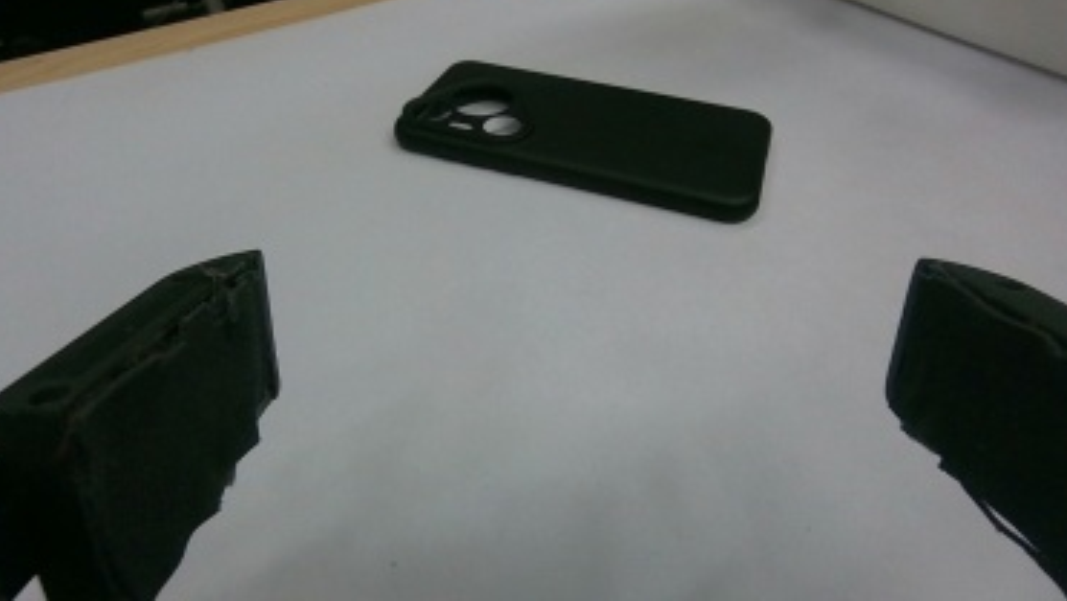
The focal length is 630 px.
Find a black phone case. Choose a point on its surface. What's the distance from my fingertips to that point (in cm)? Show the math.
Where the fingertips would meet: pixel (580, 292), depth ≈ 11.2 cm
Black phone case: pixel (665, 150), depth ≈ 26.8 cm
Forward = object depth - fingertip depth = 26.8 - 11.2 = 15.6 cm
Right of the fingertips ≈ 5.2 cm
Down from the fingertips ≈ -5.2 cm
Distance = √(forward² + right² + down²) = √(15.6² + 5.2² + (-5.2)²) = 17.2 cm
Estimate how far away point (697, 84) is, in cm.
32.9
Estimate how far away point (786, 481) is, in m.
0.170
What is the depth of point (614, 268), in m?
0.230
